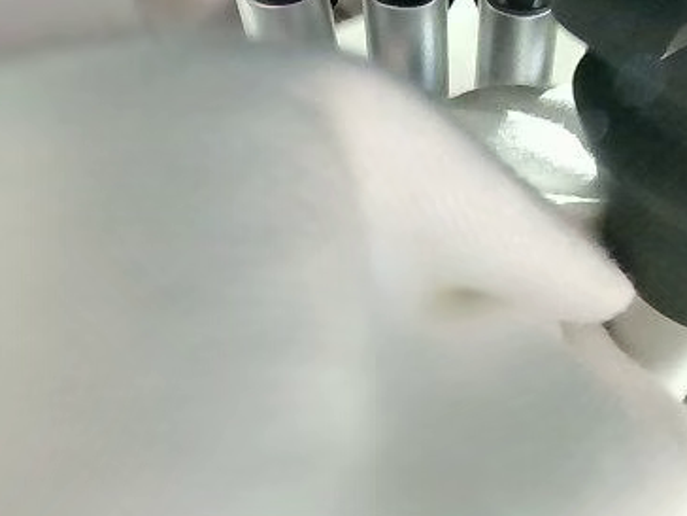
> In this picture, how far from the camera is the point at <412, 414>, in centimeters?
Roughly 7.4 cm from the viewpoint.
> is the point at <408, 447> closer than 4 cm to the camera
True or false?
False.
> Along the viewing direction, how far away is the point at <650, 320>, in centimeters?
About 7.0 cm from the camera.
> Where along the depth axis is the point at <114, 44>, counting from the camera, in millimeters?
Close to 82 mm.
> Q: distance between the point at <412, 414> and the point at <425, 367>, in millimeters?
It comes to 6 mm.
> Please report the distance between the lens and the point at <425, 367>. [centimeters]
About 7.5 cm.
